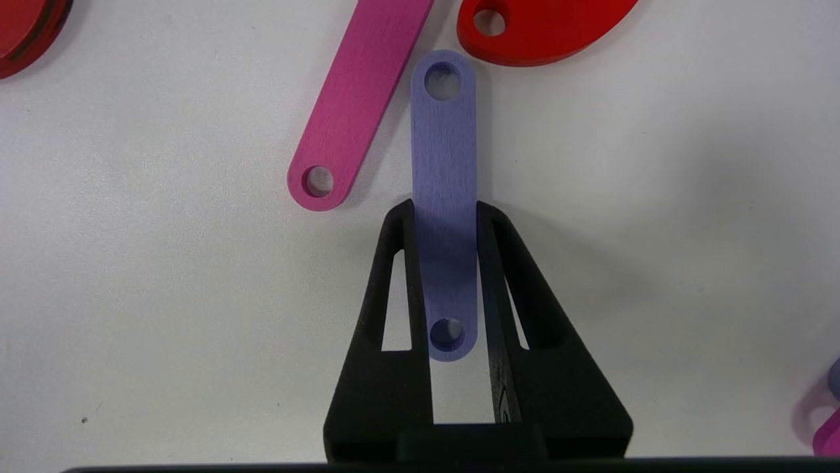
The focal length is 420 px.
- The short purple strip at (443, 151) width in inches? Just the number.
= 0.7
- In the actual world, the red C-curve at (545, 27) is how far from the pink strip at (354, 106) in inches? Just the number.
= 2.2
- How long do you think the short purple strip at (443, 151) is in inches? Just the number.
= 3.4
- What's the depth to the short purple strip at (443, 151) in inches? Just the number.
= 4.4
